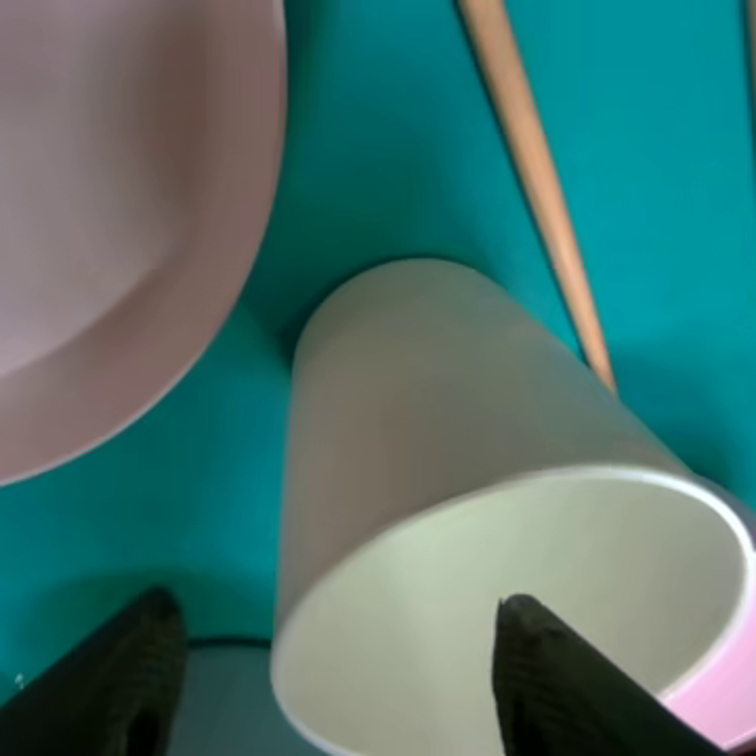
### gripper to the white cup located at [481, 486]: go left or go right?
The side of the gripper that the white cup located at [481, 486] is on is the right.

